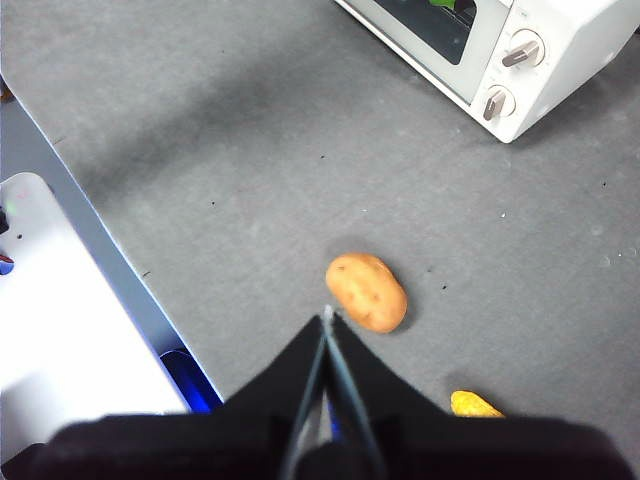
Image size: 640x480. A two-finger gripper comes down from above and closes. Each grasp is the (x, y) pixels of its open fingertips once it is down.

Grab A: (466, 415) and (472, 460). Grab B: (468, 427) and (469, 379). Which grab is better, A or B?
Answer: B

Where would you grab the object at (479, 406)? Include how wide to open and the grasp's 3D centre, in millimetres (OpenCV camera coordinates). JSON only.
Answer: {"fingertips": [[466, 380], [470, 422]], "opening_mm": 39, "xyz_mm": [136, 158, 440]}

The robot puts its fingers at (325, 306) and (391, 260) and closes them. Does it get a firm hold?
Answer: Yes

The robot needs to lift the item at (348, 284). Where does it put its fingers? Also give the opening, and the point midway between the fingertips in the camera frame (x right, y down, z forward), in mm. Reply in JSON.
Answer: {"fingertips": [[335, 315], [397, 271]], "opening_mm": 81, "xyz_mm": [40, 56, 466]}

